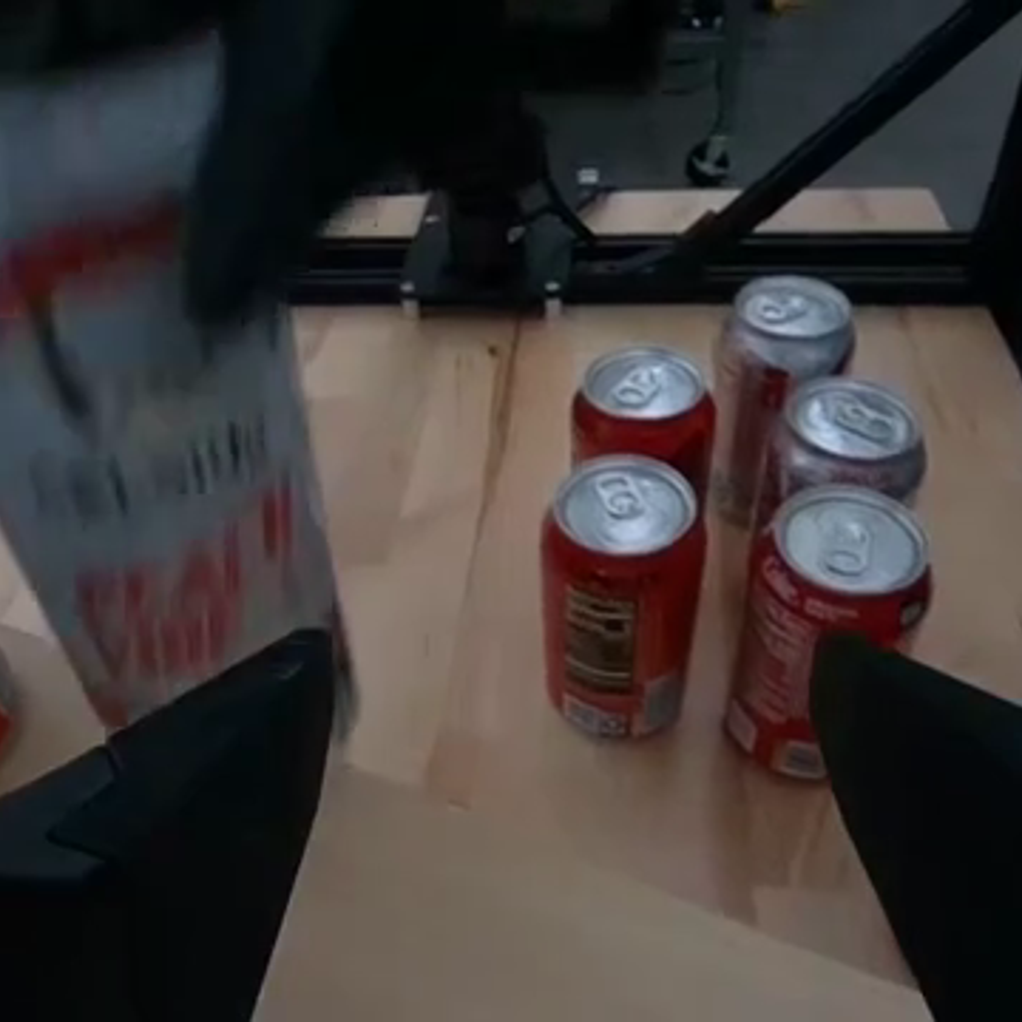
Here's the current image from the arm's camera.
1. The white can at (9, 183) stays where it is. Does the red can at (620, 529) need to be moved left or right to reach it?
left
2. Does the red can at (620, 529) measure less than 3.3 in in width?
Yes
3. On the screen, which way vertically is the white can at (9, 183) from the red can at (620, 529)? Up or down?
up
4. The white can at (9, 183) is the target. Does the red can at (620, 529) need to go farther from the camera or closer to it to reach it? Answer with one word.
closer
